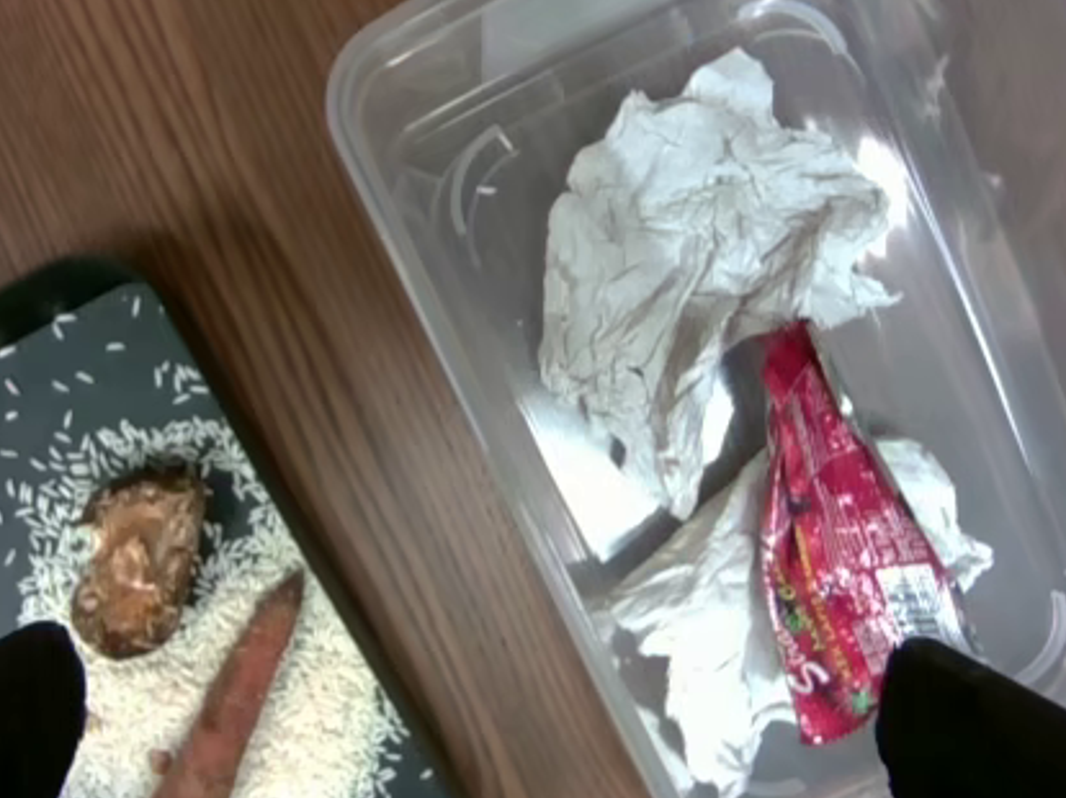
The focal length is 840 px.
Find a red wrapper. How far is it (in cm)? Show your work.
Pixel: (861, 590)
Opposite edges: (762, 545), (906, 509)
Apparent span = sqrt((906 - 762)^2 + (545 - 509)^2) = 148 px
True span: about 4.7 cm
Distance from the camera = focal length * true span / apparent span = 840 * 4.7 / 148 = 26.7 cm
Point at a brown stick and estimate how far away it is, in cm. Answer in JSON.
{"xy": [191, 794], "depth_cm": 28.7}
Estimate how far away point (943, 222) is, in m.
0.301
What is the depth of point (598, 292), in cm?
28.4
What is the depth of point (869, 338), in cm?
30.6
